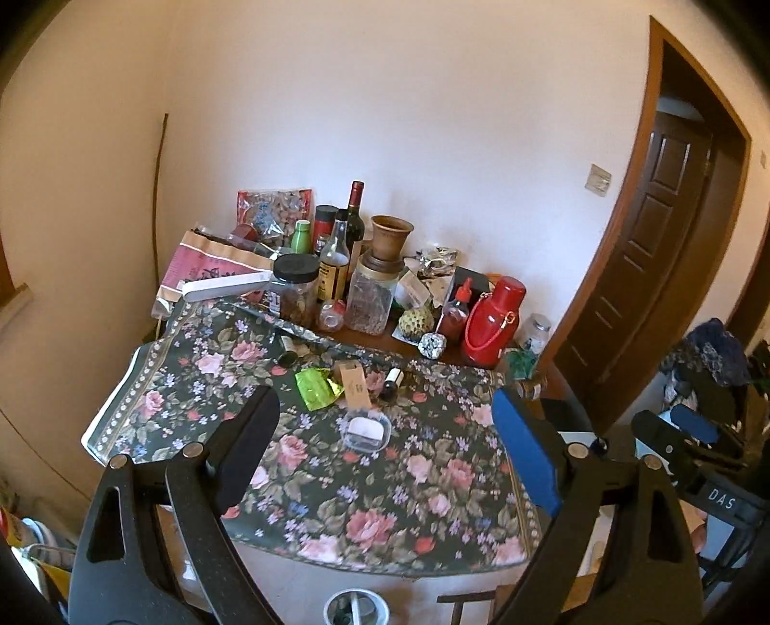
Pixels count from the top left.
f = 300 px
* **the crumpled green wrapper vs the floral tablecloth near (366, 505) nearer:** floral tablecloth
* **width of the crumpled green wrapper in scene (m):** 0.060
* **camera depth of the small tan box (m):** 0.477
